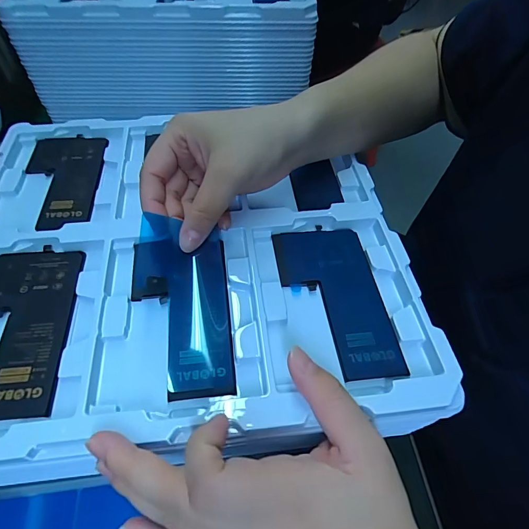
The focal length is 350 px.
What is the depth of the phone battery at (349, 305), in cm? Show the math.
Opposite edges: (308, 231), (365, 380)
Real size ≈ 10.8 cm
Size in pixels = √((365 − 308)² + (380 − 231)²) = 160 px
Depth = focal length × real size / size in pixels = 350 × 10.8 / 160 = 23.6 cm
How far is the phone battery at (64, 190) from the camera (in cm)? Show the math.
Opposite edges: (58, 138), (58, 229)
Real size ≈ 8.0 cm
Size in pixels = 229 − 138 = 91 px
Depth = focal length × real size / size in pixels = 350 × 8.0 / 91 = 30.8 cm
